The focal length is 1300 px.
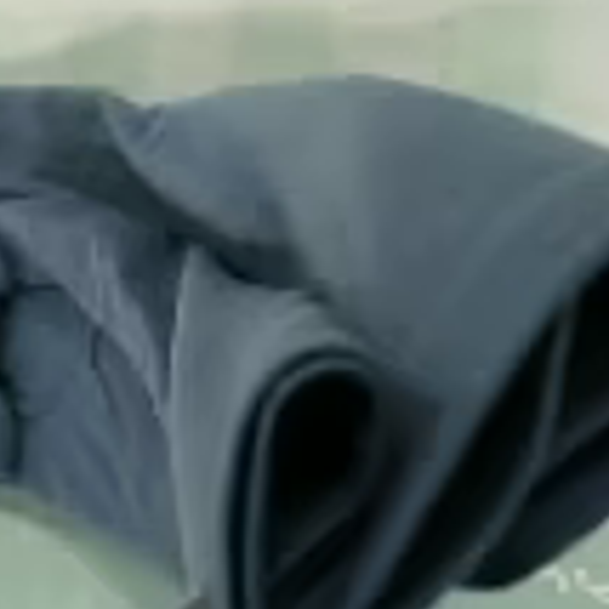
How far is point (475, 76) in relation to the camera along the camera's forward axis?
1.403 ft

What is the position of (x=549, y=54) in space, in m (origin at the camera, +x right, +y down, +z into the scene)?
(0.077, -0.078, 0.415)

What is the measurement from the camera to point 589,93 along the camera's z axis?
409 millimetres

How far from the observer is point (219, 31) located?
47.7 centimetres

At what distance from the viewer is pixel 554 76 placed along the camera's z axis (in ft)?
1.357

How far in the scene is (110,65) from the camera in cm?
50.4

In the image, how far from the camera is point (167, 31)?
489 mm

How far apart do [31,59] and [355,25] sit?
14.9cm

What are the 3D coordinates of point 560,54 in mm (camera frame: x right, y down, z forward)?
(80, -78, 413)

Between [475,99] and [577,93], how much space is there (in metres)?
0.034

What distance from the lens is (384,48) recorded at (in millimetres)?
443

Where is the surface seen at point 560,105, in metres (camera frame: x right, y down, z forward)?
(0.080, -0.062, 0.413)

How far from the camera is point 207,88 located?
1.572 feet

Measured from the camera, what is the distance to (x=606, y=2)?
1.329 feet
